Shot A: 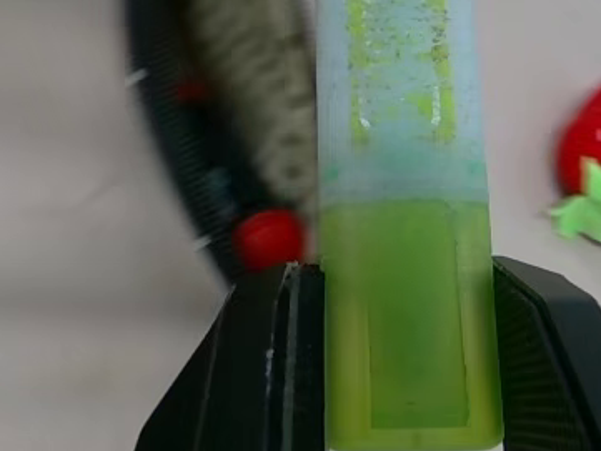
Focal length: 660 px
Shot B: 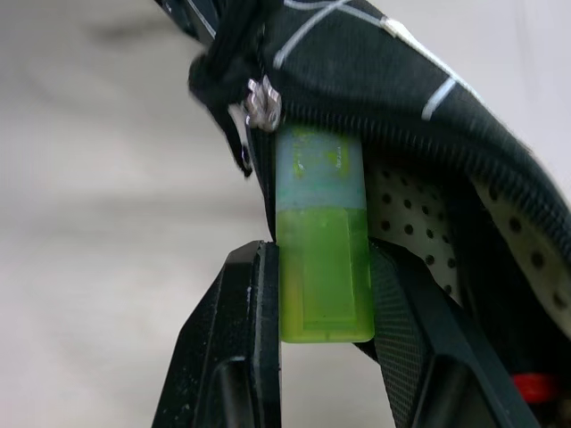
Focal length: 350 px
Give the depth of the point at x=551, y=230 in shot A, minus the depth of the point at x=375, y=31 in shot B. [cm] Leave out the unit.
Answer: 28.6
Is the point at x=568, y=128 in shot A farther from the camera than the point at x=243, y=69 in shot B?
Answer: Yes.
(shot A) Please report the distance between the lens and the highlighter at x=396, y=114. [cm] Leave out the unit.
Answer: 9.5
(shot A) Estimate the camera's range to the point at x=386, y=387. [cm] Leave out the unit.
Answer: 8.5
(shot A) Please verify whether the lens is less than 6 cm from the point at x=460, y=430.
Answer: No.
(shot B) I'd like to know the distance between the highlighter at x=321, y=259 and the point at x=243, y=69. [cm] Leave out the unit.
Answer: 5.1
